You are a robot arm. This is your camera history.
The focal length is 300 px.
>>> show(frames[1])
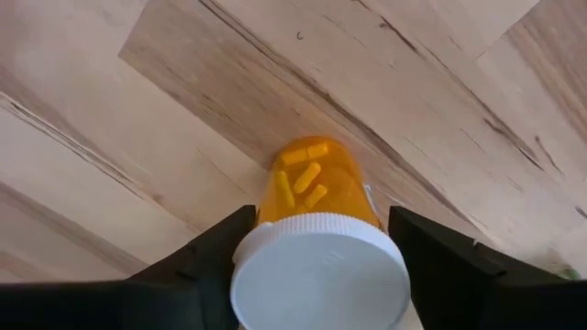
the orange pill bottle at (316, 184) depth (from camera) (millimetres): 97
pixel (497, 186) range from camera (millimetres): 131
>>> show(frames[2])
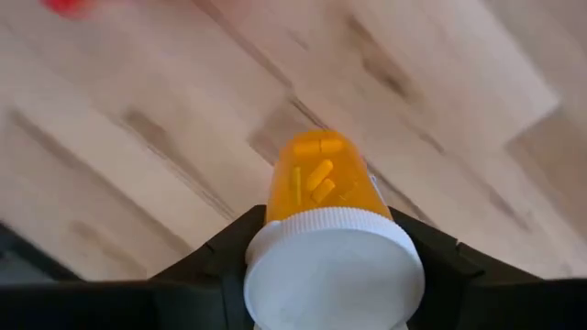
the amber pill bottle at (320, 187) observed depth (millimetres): 85
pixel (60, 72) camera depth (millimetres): 171
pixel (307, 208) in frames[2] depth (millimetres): 78
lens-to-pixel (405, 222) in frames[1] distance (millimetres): 91
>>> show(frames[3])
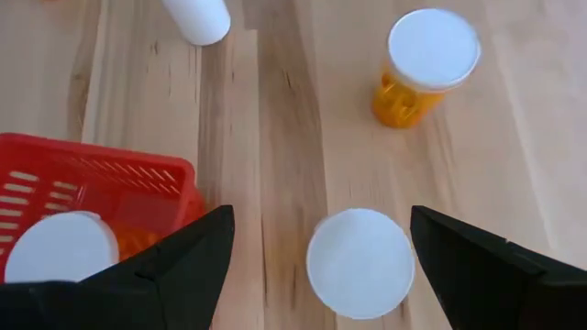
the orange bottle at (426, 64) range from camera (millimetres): 147
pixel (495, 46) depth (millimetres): 220
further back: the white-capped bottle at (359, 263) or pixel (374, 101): pixel (374, 101)
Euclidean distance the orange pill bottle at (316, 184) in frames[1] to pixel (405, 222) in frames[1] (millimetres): 30
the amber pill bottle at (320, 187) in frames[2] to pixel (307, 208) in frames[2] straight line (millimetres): 9
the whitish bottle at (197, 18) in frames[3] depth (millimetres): 206
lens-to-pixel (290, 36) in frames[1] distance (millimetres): 106
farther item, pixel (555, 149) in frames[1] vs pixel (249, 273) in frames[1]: pixel (555, 149) in frames[1]
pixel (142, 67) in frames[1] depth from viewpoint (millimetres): 112
